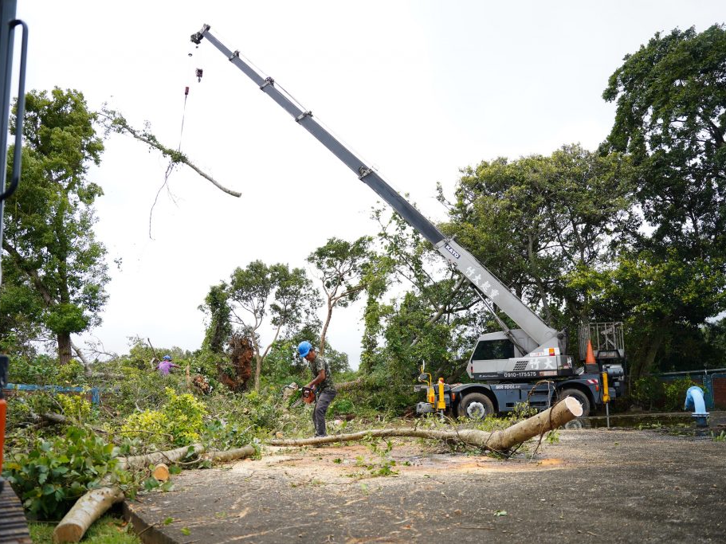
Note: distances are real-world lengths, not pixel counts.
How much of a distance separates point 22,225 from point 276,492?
1907cm

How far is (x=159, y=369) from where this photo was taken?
12.8 m

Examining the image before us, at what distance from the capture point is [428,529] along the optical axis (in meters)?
4.19

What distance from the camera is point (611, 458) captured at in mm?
7806

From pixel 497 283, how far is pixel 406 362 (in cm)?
598

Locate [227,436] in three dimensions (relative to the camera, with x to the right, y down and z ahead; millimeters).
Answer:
(-1750, 2121, 8139)

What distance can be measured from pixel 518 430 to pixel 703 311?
15313 mm

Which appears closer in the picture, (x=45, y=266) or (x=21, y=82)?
(x=21, y=82)

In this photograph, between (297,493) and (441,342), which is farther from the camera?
(441,342)

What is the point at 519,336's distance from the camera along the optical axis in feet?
53.5

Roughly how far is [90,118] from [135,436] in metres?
19.4

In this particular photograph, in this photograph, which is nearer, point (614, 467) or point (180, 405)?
point (614, 467)

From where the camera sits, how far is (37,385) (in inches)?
359

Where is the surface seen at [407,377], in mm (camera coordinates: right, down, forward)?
(1432, 3376, 20243)

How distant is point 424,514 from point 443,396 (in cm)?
1146

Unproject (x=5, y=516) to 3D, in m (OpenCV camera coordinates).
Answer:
(-1.60, 1.09, 2.81)

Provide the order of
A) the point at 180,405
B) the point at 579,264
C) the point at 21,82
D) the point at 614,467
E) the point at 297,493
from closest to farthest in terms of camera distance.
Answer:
the point at 21,82, the point at 297,493, the point at 614,467, the point at 180,405, the point at 579,264

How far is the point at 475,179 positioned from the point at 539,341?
8822 millimetres

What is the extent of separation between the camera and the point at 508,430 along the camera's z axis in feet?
25.3

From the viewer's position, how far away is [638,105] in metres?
21.4

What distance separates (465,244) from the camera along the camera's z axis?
73.1 feet

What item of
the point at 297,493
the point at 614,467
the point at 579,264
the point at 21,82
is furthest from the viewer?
the point at 579,264

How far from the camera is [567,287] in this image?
20.9 meters
